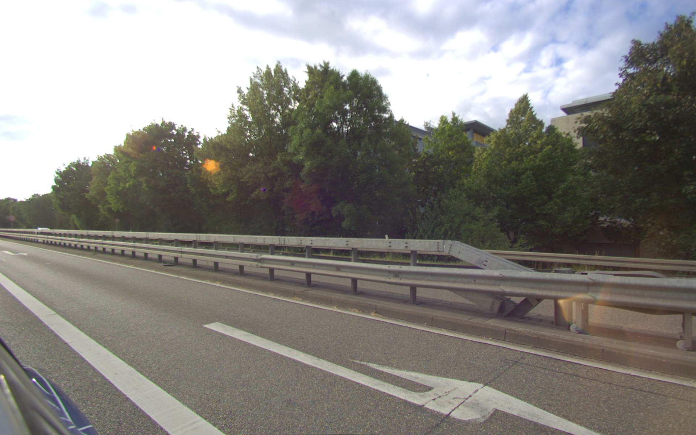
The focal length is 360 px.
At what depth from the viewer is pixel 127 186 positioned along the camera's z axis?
39277 millimetres

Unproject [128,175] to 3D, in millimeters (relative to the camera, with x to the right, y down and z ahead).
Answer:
(-24491, -4466, 41271)

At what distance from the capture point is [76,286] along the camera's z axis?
28.8 ft

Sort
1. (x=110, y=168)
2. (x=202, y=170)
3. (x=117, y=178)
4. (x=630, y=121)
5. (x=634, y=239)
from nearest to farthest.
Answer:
(x=630, y=121)
(x=634, y=239)
(x=202, y=170)
(x=117, y=178)
(x=110, y=168)

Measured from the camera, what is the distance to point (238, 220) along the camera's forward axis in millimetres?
32226

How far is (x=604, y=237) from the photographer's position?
30445 millimetres

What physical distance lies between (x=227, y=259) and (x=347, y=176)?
511 inches

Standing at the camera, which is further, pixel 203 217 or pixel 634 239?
pixel 203 217

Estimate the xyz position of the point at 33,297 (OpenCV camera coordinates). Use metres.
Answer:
(-6.31, 1.62, 7.38)

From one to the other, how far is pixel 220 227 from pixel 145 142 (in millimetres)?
14929

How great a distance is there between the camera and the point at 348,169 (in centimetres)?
2114

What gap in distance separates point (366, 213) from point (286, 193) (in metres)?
6.35

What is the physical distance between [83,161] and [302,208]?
56.3 metres

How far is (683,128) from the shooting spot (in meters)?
12.0

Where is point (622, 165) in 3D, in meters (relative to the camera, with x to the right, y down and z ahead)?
(10.92, -1.93, 14.08)

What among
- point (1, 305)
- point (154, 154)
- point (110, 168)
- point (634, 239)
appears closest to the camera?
point (1, 305)

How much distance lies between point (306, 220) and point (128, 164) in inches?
1130

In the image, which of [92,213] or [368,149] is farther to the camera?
[92,213]

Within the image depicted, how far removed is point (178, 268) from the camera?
37.1 feet

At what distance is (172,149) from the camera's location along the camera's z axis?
41097mm

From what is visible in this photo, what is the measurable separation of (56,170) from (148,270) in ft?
213

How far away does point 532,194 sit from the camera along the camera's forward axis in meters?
24.6
